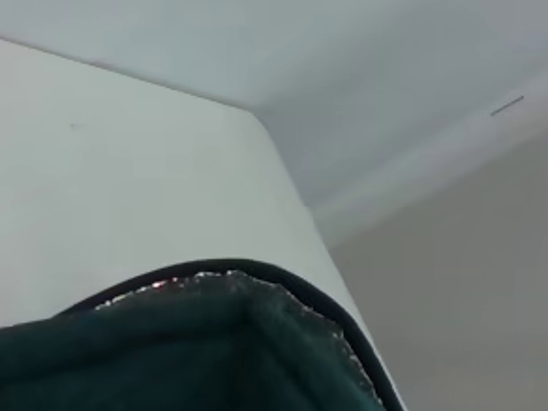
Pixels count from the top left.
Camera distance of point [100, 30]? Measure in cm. The camera is 64.1 cm from point [100, 30].
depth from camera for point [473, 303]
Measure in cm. Approximately 154.6 cm.
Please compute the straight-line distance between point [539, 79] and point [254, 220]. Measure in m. I'd say 0.542 m.
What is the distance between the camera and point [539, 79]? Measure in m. Point [539, 79] sits about 1.229 m away.
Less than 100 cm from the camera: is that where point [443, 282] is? nope
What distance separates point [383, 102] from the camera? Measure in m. 1.050 m.
